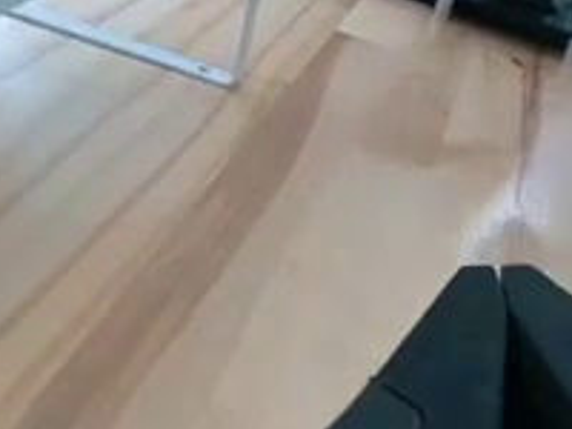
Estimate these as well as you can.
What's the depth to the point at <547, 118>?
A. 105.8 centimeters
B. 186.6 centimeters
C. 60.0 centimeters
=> C.
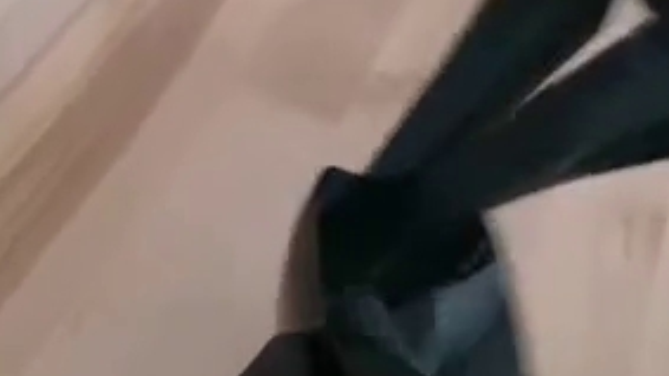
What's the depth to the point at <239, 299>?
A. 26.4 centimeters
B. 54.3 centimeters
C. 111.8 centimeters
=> A.
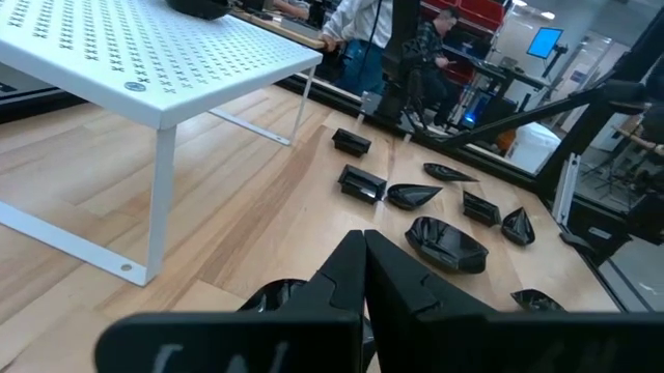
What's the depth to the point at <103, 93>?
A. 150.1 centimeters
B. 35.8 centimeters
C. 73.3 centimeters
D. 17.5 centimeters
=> D.
